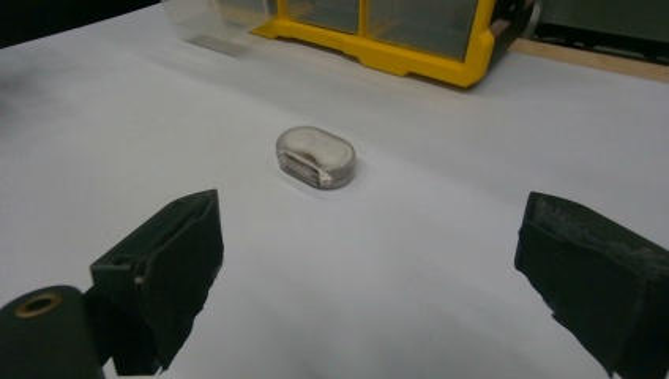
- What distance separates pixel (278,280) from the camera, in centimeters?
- about 20cm
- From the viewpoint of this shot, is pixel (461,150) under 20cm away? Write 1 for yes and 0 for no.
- 0
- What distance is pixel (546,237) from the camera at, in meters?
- about 0.08m
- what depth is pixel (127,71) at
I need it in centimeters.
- about 40cm
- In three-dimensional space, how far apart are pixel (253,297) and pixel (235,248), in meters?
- about 0.04m
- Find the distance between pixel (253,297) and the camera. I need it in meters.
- about 0.19m
